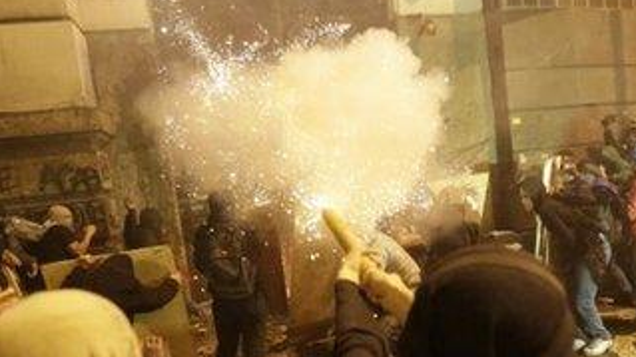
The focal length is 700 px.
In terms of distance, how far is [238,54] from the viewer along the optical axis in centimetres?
1049

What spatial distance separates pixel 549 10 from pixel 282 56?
14.0 ft

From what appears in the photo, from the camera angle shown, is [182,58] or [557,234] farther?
[182,58]

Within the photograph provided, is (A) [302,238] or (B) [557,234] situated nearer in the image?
(B) [557,234]

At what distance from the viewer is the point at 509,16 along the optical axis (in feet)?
35.7

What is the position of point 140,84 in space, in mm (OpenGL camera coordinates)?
(-2268, 1215, -9892)

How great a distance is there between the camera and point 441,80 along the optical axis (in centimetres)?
1061

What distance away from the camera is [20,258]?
20.7 ft

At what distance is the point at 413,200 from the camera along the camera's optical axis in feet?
30.2

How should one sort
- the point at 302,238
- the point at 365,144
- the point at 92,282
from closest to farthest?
the point at 92,282, the point at 302,238, the point at 365,144

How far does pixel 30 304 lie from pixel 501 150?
10095 millimetres

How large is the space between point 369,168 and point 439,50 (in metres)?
2.35

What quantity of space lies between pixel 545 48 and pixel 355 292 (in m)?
9.73

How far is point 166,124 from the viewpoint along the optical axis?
10039 millimetres

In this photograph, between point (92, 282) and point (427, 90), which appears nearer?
point (92, 282)

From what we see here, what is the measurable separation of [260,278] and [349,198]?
349cm

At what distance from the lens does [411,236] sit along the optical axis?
14.8 ft

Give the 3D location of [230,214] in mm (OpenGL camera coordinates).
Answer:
(-700, -305, -6023)

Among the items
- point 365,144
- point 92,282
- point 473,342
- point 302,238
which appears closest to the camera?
point 473,342

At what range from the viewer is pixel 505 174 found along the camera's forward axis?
10.8 m

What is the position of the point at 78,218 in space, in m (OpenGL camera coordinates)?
(-2.75, -0.49, -8.86)

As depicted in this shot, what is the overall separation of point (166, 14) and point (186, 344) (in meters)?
5.75

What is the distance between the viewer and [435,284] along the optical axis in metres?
1.37
